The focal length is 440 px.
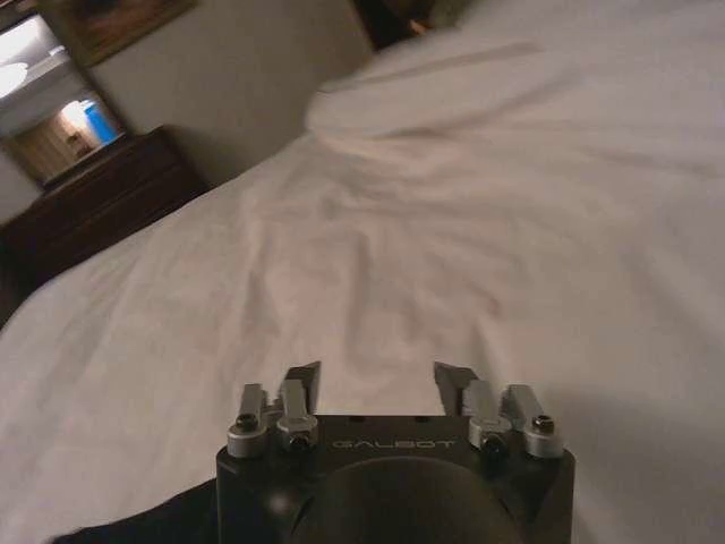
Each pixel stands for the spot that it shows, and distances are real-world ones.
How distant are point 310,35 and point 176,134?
1.111 metres

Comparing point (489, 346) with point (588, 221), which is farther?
point (588, 221)

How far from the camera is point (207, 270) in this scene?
2.230 ft

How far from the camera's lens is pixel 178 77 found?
2804mm

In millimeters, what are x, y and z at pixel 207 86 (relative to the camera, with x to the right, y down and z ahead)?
(-972, -1223, 2872)

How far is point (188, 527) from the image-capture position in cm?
30.7

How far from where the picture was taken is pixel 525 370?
0.853ft

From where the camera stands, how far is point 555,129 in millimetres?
465

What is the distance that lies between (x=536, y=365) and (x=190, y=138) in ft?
10.158

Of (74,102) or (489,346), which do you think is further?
(74,102)

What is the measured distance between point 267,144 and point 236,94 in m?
0.375

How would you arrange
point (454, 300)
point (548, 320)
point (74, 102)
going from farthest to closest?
point (74, 102), point (454, 300), point (548, 320)

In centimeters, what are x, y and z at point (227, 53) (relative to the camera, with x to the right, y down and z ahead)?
(-84.0, -142.5, 284.7)

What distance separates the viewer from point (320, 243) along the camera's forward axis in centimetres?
54.0

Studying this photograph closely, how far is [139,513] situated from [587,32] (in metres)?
0.588

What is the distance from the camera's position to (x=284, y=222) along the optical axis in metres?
0.642

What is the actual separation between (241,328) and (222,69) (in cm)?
286.3

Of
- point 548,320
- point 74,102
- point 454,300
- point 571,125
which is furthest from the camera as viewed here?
point 74,102

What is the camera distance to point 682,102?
1.068 feet

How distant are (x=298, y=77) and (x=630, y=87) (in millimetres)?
2986

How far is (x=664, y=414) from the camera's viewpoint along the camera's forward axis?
20.5 cm

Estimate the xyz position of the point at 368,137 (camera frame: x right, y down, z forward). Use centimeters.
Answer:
(2.2, -27.8, 90.0)

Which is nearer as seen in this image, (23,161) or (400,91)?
(400,91)
